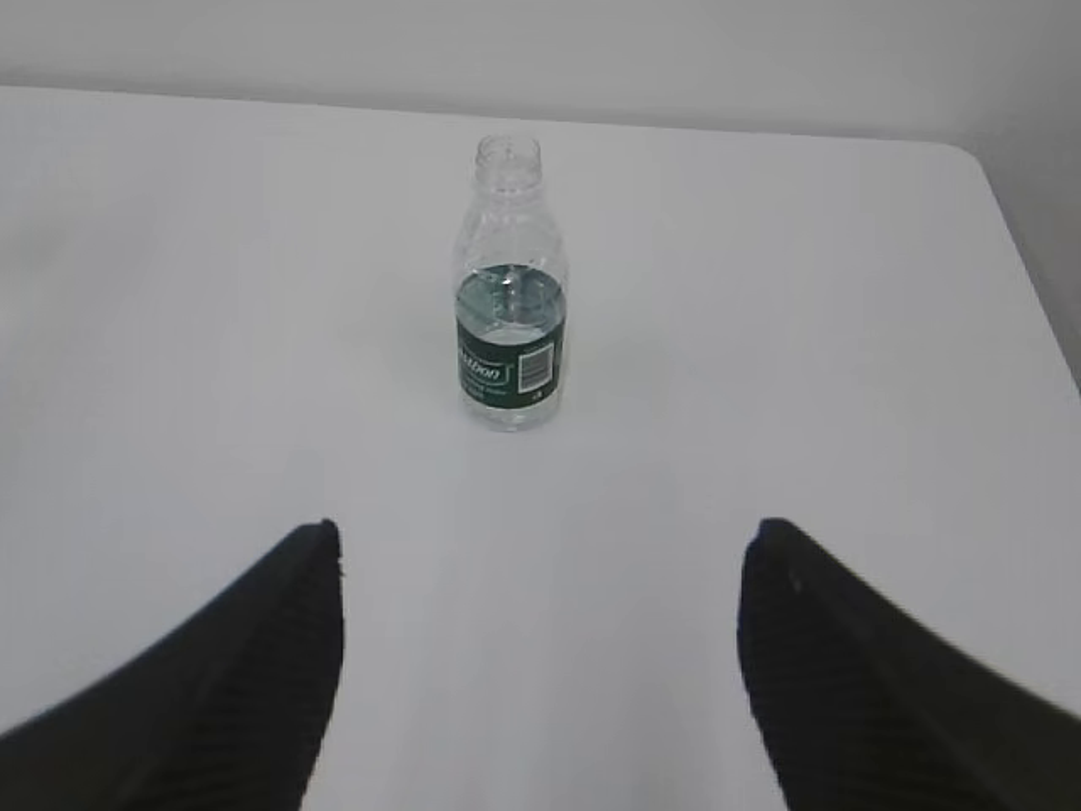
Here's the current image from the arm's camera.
The bottle at 509,252 to the dark green label at 500,375, how far? Answer: The distance of the bottle at 509,252 from the dark green label at 500,375 is about 2.8 in.
What's the range from the camera to the dark green label? Answer: The distance from the camera to the dark green label is 16.7 in.
How broad is the bottle? Answer: For the bottle, the width is 2.1 in.
